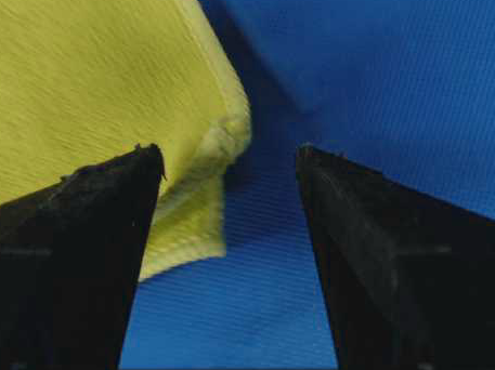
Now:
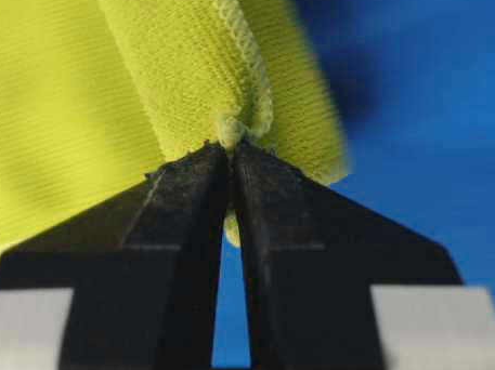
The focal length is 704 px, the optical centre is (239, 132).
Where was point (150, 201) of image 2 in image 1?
on the gripper
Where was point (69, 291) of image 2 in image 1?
on the gripper
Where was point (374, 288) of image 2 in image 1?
on the gripper
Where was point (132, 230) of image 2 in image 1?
on the gripper
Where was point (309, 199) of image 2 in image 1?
on the gripper
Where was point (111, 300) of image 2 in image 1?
on the gripper
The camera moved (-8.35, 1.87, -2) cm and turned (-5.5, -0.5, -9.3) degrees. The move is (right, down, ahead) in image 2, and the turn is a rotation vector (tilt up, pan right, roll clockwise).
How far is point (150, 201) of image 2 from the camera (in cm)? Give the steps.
Match in image 1: it moves with the camera, so can't triangulate
Estimated depth ≈ 10.2 cm
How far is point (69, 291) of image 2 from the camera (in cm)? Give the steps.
Match in image 1: it moves with the camera, so can't triangulate
Estimated depth ≈ 7.3 cm
